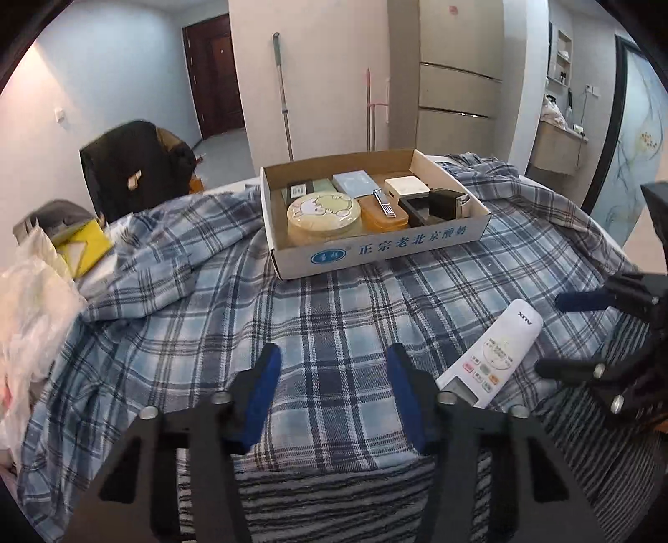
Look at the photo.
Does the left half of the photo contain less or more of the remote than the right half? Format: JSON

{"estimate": "less"}

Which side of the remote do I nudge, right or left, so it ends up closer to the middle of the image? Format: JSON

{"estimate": "right"}

